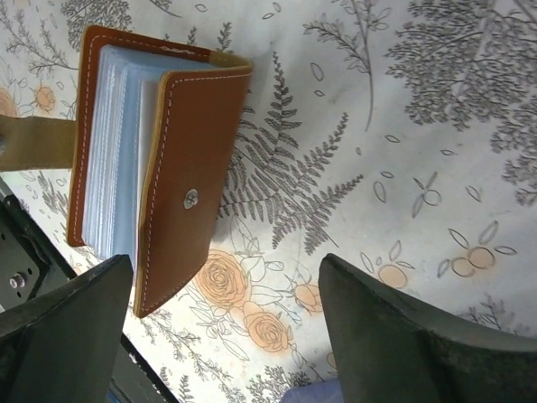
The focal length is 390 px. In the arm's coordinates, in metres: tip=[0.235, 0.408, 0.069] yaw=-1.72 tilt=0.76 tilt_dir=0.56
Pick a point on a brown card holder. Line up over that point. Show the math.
Brown card holder: pixel (201, 95)
Spot straight below the gripper: (288, 214)
Gap right in the picture ≈ -0.018 m
Gap up in the picture ≈ 0.059 m
Picture right, in the arm's axes = (cos(yaw), sin(yaw)) = (cos(-1.72), sin(-1.72)) = (-0.149, -0.989)
Picture up, in the arm's axes = (-sin(yaw), cos(yaw)) = (0.989, -0.149)
Move = gap right · picture right + gap up · picture up = -0.018 · (-0.149, -0.989) + 0.059 · (0.989, -0.149) = (0.061, 0.009) m
Target = tip + move = (0.235, 0.408) + (0.061, 0.009) = (0.296, 0.417) m
Length of the move = √(0.061² + 0.009²) = 0.062 m
Already lined up (within 0.02 m)? 0.062 ≥ 0.02, so no
